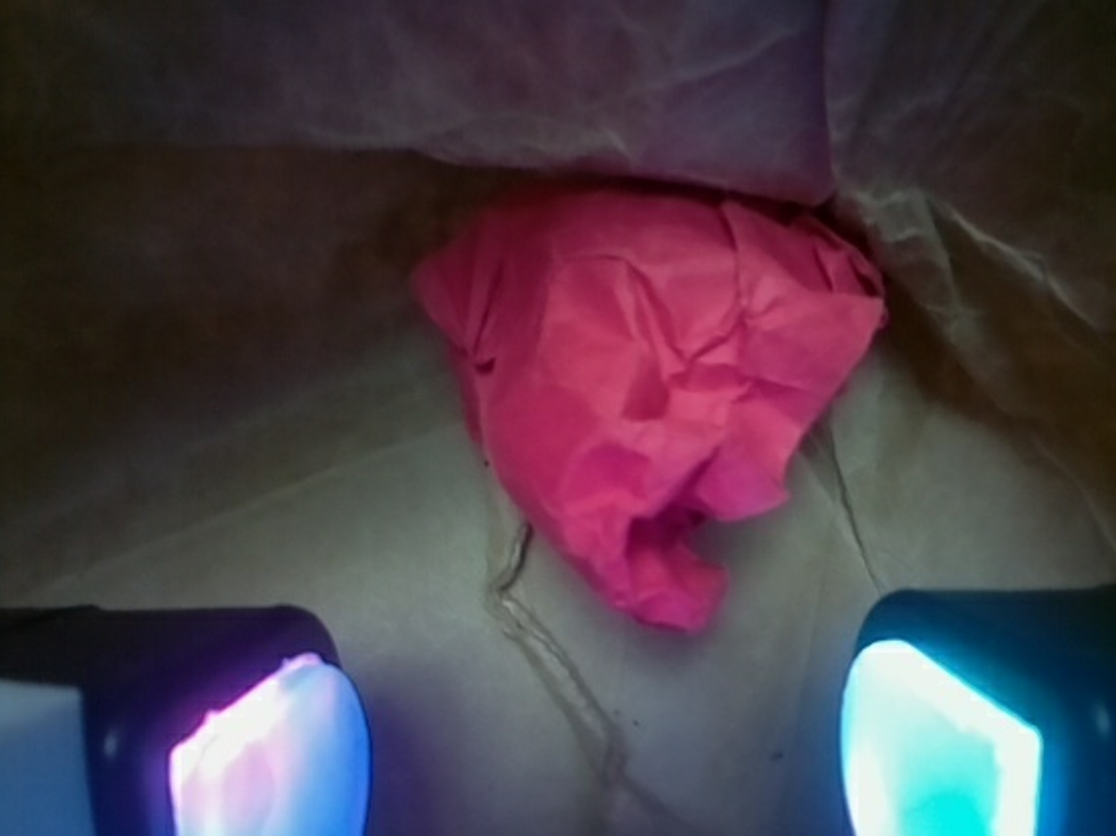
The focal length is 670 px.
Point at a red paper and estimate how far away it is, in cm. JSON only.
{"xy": [653, 341], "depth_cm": 6.4}
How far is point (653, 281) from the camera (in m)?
0.065
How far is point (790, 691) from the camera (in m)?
0.097
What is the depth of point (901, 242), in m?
0.072
